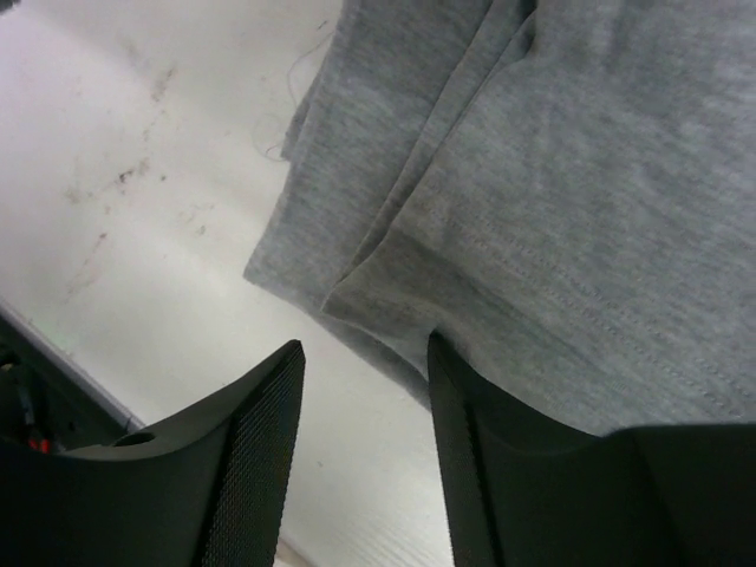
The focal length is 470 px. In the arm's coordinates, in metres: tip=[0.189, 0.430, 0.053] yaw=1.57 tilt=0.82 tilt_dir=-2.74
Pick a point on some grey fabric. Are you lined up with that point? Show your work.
Grey fabric: pixel (573, 236)
Spot straight below the gripper: (385, 335)
Error right in the picture: about 0.061 m
Error up in the picture: about 0.035 m
Picture right, in the arm's axes = (cos(yaw), sin(yaw)) = (cos(1.57), sin(1.57)) = (0.001, 1.000)
Picture up, in the arm's axes = (-sin(yaw), cos(yaw)) = (-1.000, 0.001)
Move = error right * picture right + error up * picture up = 0.061 * (0.001, 1.000) + 0.035 * (-1.000, 0.001) = (-0.035, 0.061) m
Target = tip + move = (0.189, 0.430) + (-0.035, 0.061) = (0.154, 0.491) m
Distance to move = sqrt((-0.035)^2 + 0.061^2) = 0.070 m
Lined up (within 0.02 m)? 0.070 >= 0.02, so no
